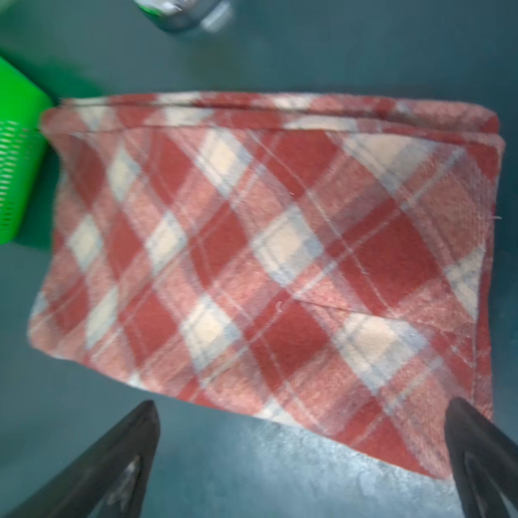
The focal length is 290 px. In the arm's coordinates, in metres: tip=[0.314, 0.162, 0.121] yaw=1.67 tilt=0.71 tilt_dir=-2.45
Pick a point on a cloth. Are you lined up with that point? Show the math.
Cloth: at (267, 279)
Spot straight below the gripper: (360, 359)
Offset right in the picture ≈ -0.065 m
Offset up in the picture ≈ 0.047 m
Picture right, in the arm's axes = (cos(yaw), sin(yaw)) = (cos(1.67), sin(1.67)) = (-0.099, 0.995)
Picture up, in the arm's axes = (-sin(yaw), cos(yaw)) = (-0.995, -0.099)
Move = offset right × picture right + offset up × picture up = -0.065 × (-0.099, 0.995) + 0.047 × (-0.995, -0.099) = (-0.040, -0.069) m
Target = tip + move = (0.314, 0.162) + (-0.040, -0.069) = (0.274, 0.093) m
Length of the move = √((-0.040)² + (-0.069)²) = 0.080 m
Lined up (within 0.02 m)? 0.080 ≥ 0.02, so no
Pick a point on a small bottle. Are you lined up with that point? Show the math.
Small bottle: at (181, 17)
Spot straight below the gripper: (360, 359)
Offset right in the picture ≈ -0.166 m
Offset up in the picture ≈ 0.283 m
Picture right, in the arm's axes = (cos(yaw), sin(yaw)) = (cos(1.67), sin(1.67)) = (-0.099, 0.995)
Picture up, in the arm's axes = (-sin(yaw), cos(yaw)) = (-0.995, -0.099)
Move = offset right × picture right + offset up × picture up = -0.166 × (-0.099, 0.995) + 0.283 × (-0.995, -0.099) = (-0.265, -0.193) m
Target = tip + move = (0.314, 0.162) + (-0.265, -0.193) = (0.049, -0.031) m
Length of the move = √((-0.265)² + (-0.193)²) = 0.328 m
Lined up (within 0.02 m)? 0.328 ≥ 0.02, so no
